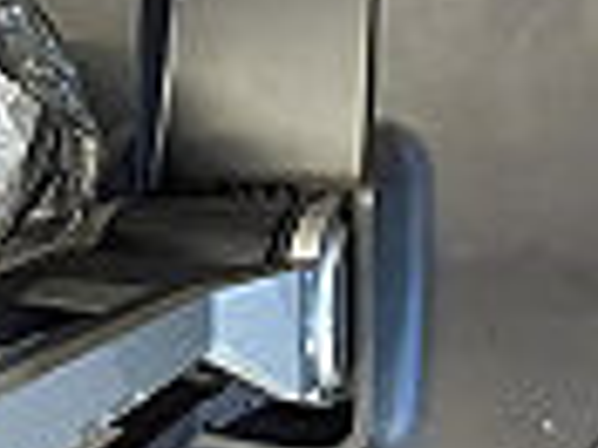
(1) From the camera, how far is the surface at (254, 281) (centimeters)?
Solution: About 28.3cm
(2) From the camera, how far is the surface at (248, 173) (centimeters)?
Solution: About 49.4cm
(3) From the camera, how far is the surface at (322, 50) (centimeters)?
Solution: About 47.3cm
